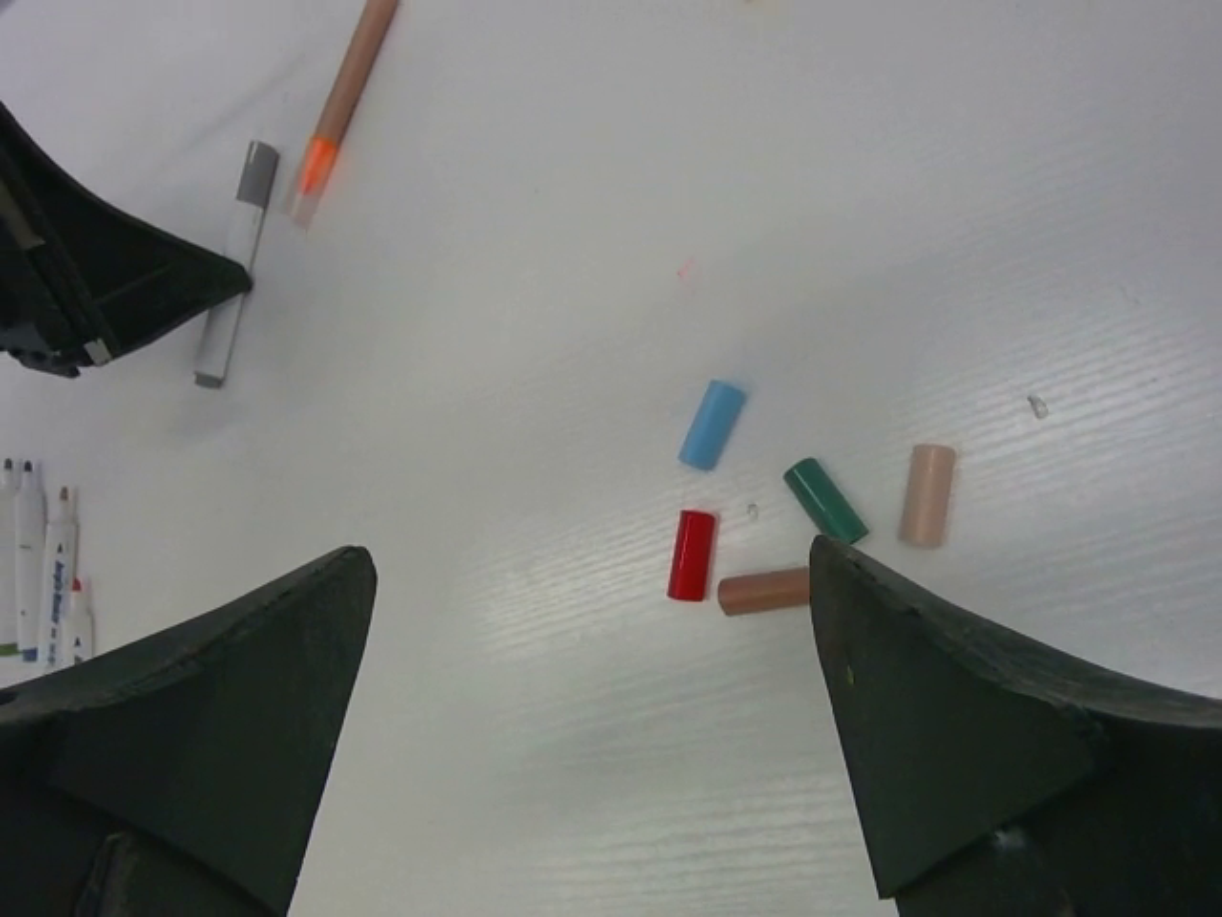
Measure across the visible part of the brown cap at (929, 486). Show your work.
Real size ≈ 3.1 cm
Opposite edges: (920, 547), (936, 445)
Size in the image = √((936 - 920)² + (547 - 445)²) = 103 px
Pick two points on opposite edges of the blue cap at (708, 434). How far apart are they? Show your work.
Real size ≈ 3.1 cm
Opposite edges: (693, 467), (731, 384)
Size in the image = √((731 - 693)² + (467 - 384)²) = 91 px
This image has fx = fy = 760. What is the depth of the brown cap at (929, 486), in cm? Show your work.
Distance = focal length · real size / size in the image = 760 · 3.1 / 103 = 22.9 cm
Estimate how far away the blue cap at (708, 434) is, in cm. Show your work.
Distance = focal length · real size / size in the image = 760 · 3.1 / 91 = 25.9 cm
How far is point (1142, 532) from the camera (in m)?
0.208
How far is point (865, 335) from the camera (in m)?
0.245
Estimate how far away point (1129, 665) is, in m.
0.206
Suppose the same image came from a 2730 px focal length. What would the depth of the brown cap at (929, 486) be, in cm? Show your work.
Distance = focal length · real size / size in the image = 2730 · 3.1 / 103 = 82.2 cm
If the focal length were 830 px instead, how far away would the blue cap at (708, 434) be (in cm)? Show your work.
Distance = focal length · real size / size in the image = 830 · 3.1 / 91 = 28.3 cm
